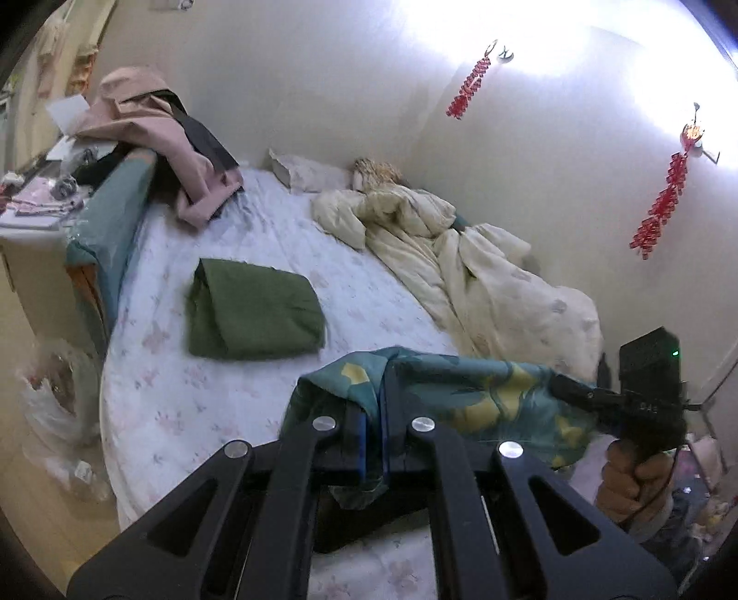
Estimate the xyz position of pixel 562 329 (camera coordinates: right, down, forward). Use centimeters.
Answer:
(55.8, 8.4, 68.5)

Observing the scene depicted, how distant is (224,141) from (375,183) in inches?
32.89

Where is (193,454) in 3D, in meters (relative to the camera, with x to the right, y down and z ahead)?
(-0.256, 0.224, 0.313)

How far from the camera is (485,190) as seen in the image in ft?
4.27

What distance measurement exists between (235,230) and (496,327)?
0.86 m

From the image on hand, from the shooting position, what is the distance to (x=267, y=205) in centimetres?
106.0

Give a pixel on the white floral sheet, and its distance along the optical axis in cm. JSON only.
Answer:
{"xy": [185, 406], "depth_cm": 36.5}

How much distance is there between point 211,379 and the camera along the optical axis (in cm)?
42.6

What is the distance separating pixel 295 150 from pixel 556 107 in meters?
1.41

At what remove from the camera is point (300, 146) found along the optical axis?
4.586ft

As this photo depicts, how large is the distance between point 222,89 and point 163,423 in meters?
1.41

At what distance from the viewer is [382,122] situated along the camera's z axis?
1.49 meters

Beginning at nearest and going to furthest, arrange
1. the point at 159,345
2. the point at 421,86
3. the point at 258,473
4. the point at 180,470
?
the point at 258,473
the point at 180,470
the point at 159,345
the point at 421,86

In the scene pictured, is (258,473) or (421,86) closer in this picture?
(258,473)

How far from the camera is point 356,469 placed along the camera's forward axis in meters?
0.07

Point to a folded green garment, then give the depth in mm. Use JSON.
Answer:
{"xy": [252, 316], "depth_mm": 519}

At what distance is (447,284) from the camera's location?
99.3cm

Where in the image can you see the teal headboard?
(111, 231)

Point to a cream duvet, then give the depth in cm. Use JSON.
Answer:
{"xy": [485, 273], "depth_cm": 87.3}

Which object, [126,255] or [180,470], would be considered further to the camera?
[126,255]

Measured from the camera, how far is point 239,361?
48.6cm
